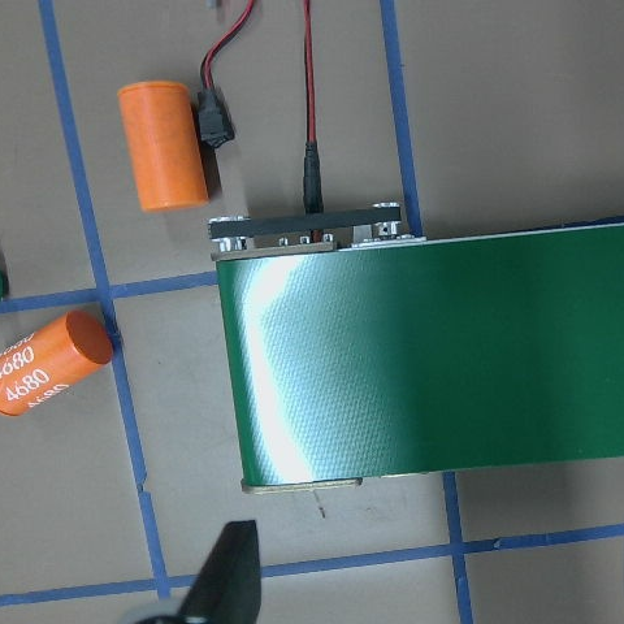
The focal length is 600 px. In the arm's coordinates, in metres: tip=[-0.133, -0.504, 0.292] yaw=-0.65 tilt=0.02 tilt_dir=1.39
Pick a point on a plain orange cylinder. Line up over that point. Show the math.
Plain orange cylinder: pixel (157, 117)
Spot straight below the gripper: (416, 371)
Offset right in the image: about -0.166 m
Offset up in the image: about 0.166 m
Image right, in the arm's axes = (cos(yaw), sin(yaw)) = (cos(-0.65), sin(-0.65)) = (0.796, -0.605)
Image up, in the arm's axes = (-sin(yaw), cos(yaw)) = (0.605, 0.796)
Move = offset right * image right + offset up * image up = -0.166 * (0.796, -0.605) + 0.166 * (0.605, 0.796) = (-0.032, 0.233) m
Target = tip + move = (-0.133, -0.504) + (-0.032, 0.233) = (-0.165, -0.271) m
Distance to move = sqrt((-0.032)^2 + 0.233^2) = 0.235 m
Lined up before moving (within 0.02 m)? 0.235 >= 0.02, so no
